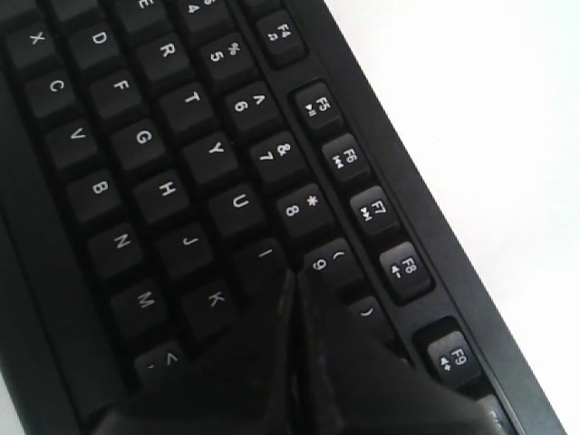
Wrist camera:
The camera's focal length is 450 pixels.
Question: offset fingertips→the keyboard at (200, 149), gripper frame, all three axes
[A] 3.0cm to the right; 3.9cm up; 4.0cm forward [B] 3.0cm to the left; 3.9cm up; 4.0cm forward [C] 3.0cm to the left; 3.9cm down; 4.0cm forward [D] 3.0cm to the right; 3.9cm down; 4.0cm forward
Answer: B

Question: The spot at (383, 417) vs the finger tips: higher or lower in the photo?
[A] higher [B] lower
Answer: B

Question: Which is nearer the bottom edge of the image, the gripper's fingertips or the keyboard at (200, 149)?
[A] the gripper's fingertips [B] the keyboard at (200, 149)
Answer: A

